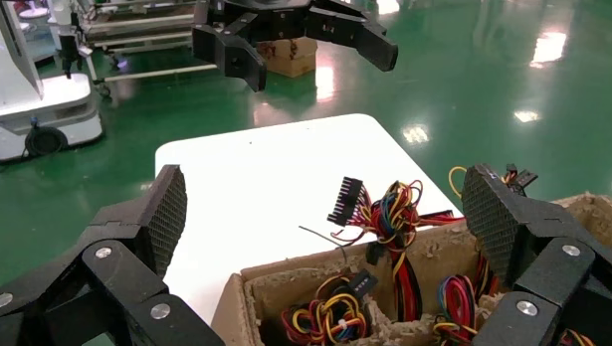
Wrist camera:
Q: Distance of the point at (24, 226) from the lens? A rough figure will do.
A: about 67 in
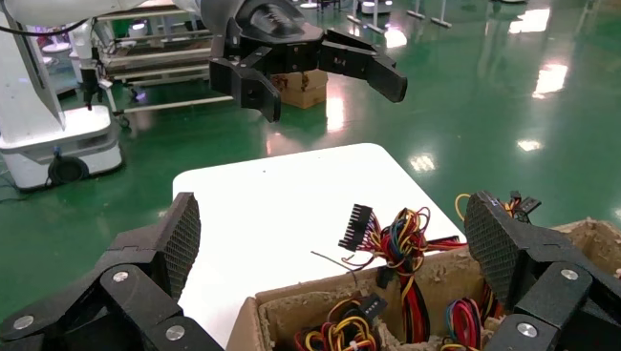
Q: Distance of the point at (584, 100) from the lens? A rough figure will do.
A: about 118 in
